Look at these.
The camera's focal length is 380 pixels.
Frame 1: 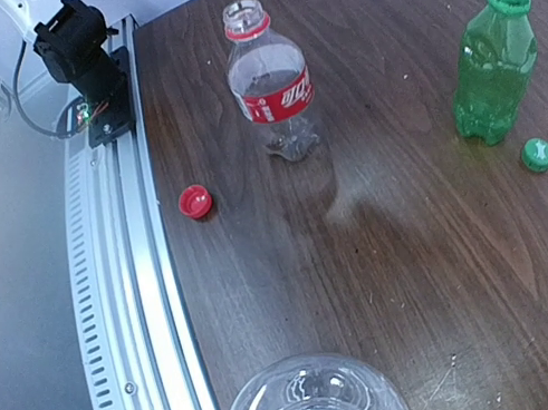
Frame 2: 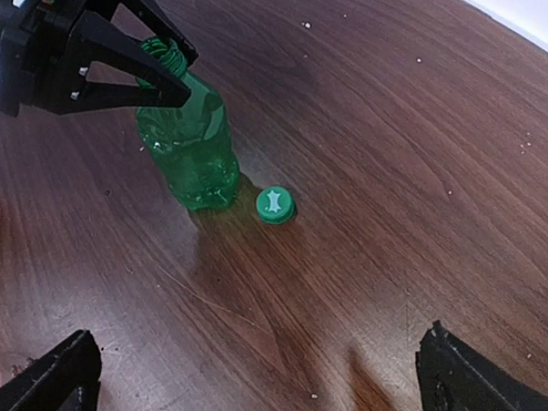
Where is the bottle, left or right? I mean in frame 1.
right

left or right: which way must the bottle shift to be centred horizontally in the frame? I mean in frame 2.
right

